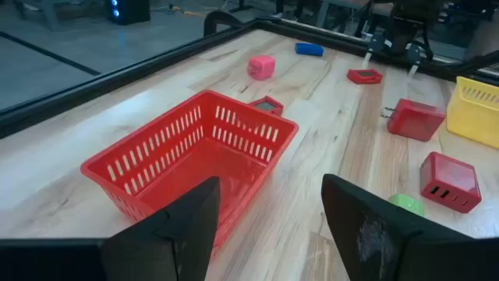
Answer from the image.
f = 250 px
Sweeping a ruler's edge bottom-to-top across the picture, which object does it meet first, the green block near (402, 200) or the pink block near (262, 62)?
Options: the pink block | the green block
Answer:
the green block
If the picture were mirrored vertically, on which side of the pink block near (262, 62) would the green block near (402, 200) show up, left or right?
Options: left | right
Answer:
right
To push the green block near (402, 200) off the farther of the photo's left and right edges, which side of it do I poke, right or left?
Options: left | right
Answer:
right
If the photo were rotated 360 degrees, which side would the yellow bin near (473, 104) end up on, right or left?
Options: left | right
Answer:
right
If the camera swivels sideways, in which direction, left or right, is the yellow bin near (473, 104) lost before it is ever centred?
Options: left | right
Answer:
left
